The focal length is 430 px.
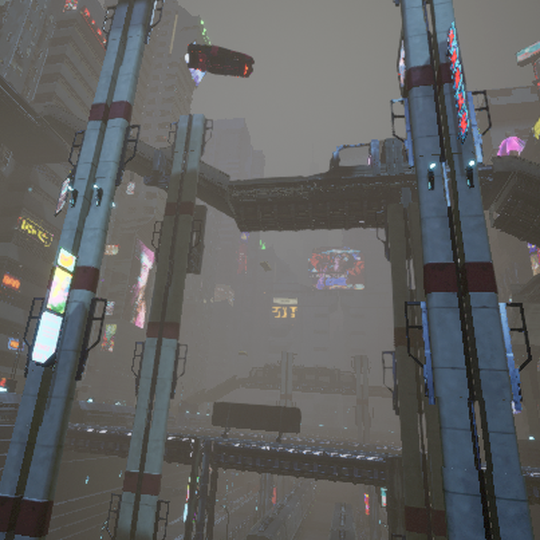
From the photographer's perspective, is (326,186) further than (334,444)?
No

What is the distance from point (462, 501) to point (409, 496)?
10560mm

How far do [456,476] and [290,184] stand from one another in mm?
22281

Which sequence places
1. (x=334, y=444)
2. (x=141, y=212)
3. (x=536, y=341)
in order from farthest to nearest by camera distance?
(x=141, y=212), (x=334, y=444), (x=536, y=341)

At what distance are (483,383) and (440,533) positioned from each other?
12.0 metres

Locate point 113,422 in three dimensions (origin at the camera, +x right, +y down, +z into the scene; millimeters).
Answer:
(-16785, 16011, 44526)

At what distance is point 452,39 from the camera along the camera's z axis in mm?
17780

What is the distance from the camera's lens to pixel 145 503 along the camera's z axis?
24.6 metres

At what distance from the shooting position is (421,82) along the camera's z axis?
60.5 ft

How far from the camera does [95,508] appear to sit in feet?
133

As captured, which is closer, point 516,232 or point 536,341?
point 516,232

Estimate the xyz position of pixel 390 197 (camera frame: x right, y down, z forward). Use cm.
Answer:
(836, -525, 3131)

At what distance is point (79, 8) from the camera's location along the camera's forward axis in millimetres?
52713

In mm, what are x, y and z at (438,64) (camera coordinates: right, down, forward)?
(7138, -8890, 18905)

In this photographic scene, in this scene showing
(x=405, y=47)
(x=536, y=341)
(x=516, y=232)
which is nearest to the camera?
(x=405, y=47)

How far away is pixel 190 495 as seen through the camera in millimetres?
31320

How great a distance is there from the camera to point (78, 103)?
5322cm

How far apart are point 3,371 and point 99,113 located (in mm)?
32341

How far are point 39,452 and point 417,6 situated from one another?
81.4 feet

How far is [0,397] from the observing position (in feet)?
97.1

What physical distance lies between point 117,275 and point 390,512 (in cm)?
5414

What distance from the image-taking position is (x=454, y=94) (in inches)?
691

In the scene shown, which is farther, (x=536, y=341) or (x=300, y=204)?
(x=536, y=341)
